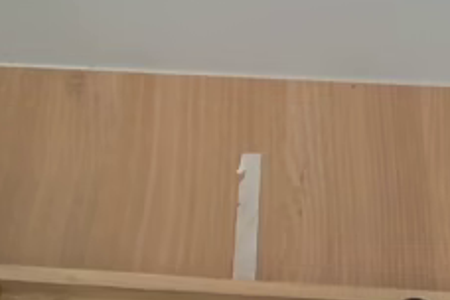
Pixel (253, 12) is 57 millimeters above the tabletop.
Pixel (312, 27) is 46 millimeters above the tabletop.
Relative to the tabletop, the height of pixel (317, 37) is 38 millimeters.
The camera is 374 millimeters above the tabletop.
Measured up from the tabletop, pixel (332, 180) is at 0 millimeters.
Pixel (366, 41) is 36 millimeters above the tabletop.
